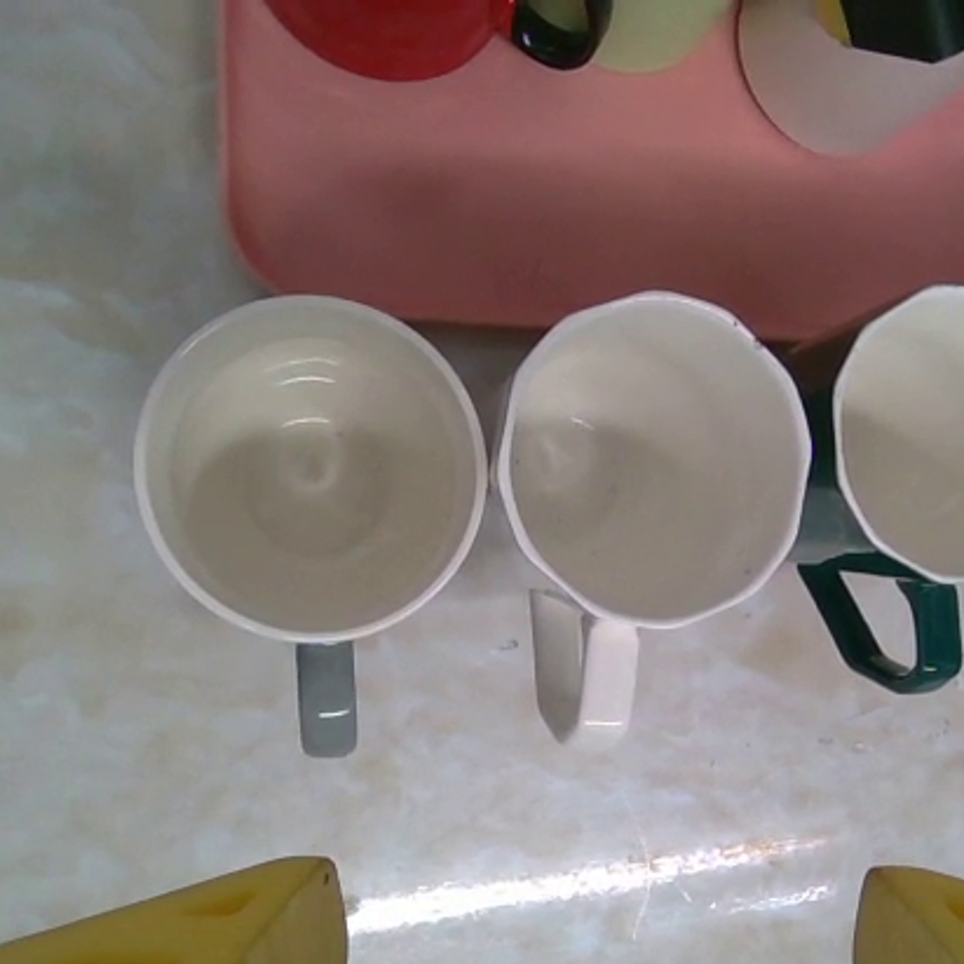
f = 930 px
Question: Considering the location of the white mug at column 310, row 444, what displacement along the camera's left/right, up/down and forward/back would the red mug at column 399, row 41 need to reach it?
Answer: left: 32 millimeters, then down: 127 millimeters, then forward: 14 millimeters

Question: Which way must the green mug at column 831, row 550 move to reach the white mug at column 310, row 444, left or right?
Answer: left

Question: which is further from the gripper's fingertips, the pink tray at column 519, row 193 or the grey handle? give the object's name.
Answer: the pink tray

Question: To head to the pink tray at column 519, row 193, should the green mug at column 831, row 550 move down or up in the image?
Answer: up

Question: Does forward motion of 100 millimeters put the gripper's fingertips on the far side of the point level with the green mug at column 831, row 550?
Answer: no

